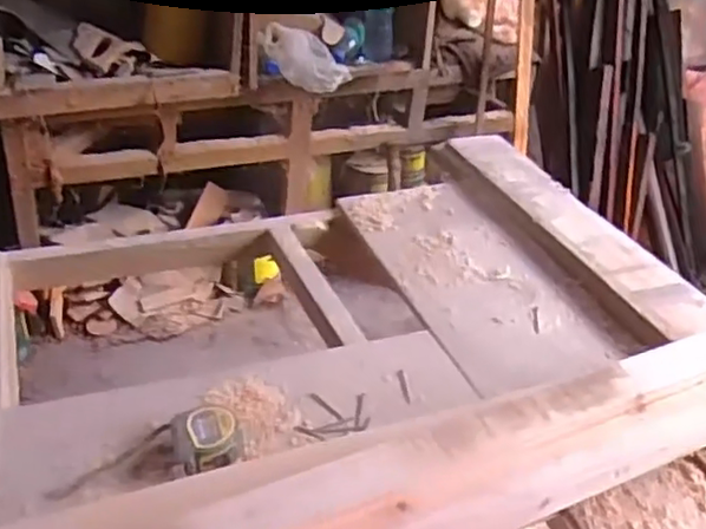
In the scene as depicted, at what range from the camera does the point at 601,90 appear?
263.1 centimetres

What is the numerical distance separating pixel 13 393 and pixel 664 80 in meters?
2.51

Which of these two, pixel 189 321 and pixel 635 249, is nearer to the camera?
pixel 635 249

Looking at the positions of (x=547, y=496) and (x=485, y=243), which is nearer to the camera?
(x=547, y=496)

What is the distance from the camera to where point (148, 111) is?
1843 millimetres

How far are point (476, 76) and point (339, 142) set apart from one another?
496mm

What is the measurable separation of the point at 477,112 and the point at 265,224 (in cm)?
136.8

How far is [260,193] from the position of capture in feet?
7.90

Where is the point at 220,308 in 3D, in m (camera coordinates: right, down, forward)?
(-0.414, 0.138, 2.311)

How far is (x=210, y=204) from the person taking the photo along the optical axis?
2.37m

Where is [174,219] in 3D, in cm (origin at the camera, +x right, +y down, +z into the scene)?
(-58.1, -14.8, 241.0)

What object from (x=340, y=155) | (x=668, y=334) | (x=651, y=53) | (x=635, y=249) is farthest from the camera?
(x=651, y=53)

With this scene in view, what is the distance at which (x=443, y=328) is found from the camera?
976mm

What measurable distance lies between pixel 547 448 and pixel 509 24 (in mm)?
1897

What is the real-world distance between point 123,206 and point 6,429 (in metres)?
1.84

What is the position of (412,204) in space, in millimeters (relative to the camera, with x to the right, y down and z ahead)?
(100, -100, 1249)

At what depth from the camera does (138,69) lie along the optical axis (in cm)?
184.8

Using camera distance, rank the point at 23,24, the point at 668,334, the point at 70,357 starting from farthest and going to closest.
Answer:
the point at 70,357
the point at 23,24
the point at 668,334

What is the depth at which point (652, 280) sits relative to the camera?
3.403 feet

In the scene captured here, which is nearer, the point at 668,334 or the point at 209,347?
the point at 668,334

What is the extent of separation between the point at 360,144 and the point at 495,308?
1.41 m

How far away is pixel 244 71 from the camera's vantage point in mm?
1876

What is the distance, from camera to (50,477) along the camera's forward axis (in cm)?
72.1
